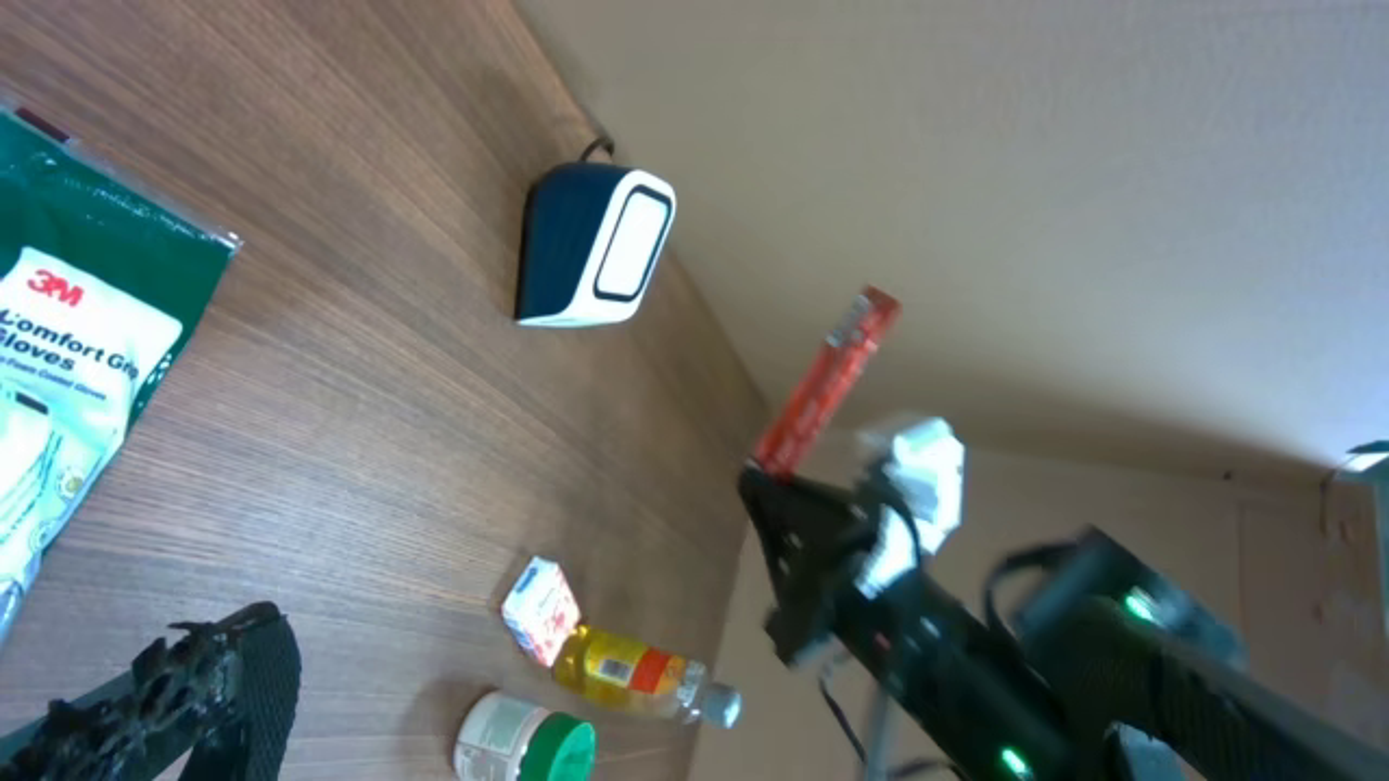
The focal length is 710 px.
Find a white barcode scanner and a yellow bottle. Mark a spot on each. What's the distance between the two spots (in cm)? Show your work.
White barcode scanner: at (600, 207), depth: about 46.3 cm
Yellow bottle: at (643, 682), depth: about 59.5 cm
Difference across the image: about 36.8 cm
Depth difference = 59.5 - 46.3 = 13.2 cm
Total distance = sqrt(difference across the image^2 + depth difference^2) = sqrt(36.8^2 + 13.2^2) = 39.1 cm
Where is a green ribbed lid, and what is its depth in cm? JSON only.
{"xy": [561, 749], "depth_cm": 48.7}
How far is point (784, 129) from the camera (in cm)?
51.9
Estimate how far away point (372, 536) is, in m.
0.413
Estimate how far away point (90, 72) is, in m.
0.263
